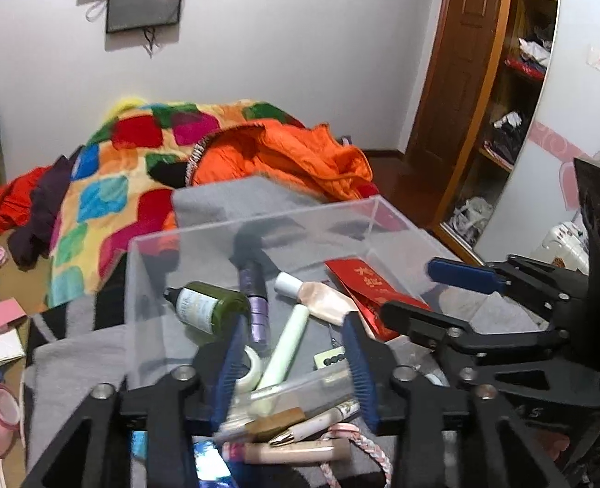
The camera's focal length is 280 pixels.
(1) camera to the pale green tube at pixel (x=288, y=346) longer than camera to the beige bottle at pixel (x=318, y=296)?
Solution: Nope.
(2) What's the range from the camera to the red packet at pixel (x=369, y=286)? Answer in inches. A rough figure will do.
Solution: About 11 in from the camera.
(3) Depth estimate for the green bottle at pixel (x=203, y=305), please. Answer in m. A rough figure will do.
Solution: I'd estimate 0.20 m.
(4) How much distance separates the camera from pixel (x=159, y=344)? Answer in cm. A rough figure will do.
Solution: It's 20 cm away.
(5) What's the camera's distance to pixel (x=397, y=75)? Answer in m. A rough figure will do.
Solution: Roughly 1.90 m.
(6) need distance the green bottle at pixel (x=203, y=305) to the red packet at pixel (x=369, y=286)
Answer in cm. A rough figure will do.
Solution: It comes to 16 cm.
